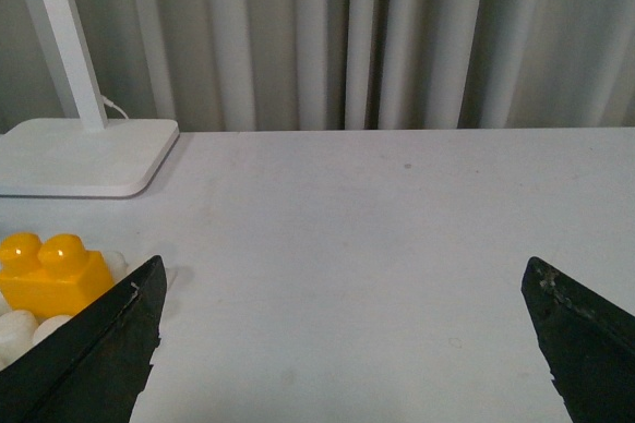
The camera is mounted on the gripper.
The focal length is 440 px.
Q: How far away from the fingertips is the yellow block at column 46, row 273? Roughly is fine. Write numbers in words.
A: Two hundred thirty-six millimetres
